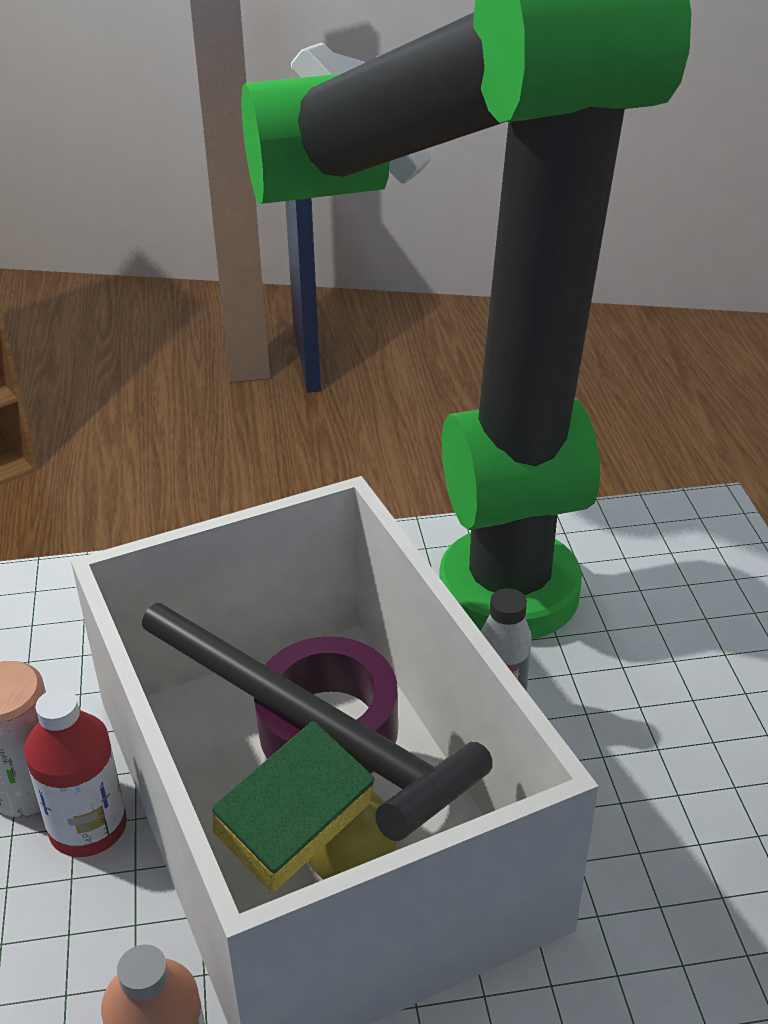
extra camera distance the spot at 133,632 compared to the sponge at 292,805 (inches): 8.7
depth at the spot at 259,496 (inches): 113.3
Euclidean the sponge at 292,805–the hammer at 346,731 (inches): 2.9
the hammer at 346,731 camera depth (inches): 34.6
